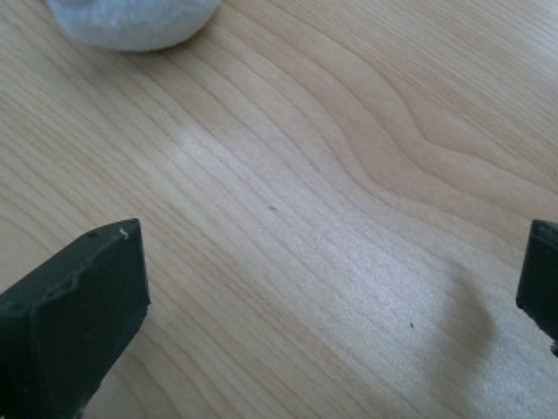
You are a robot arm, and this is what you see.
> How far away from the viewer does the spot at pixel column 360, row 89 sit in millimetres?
135 millimetres.
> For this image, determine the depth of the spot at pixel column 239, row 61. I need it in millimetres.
141 millimetres.
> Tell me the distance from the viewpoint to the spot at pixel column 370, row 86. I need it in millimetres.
135 millimetres.
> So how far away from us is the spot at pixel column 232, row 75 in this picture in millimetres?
139 millimetres.
